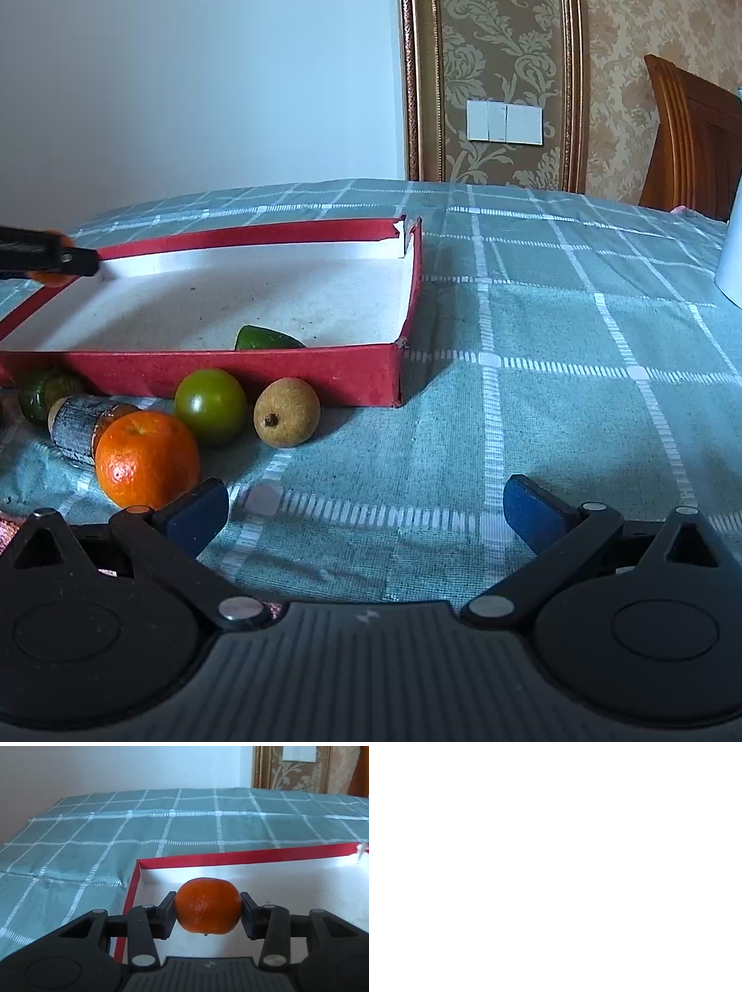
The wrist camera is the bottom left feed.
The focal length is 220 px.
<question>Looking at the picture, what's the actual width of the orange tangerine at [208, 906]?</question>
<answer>3.8 cm</answer>
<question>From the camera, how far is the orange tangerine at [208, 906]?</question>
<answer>11.7 cm</answer>
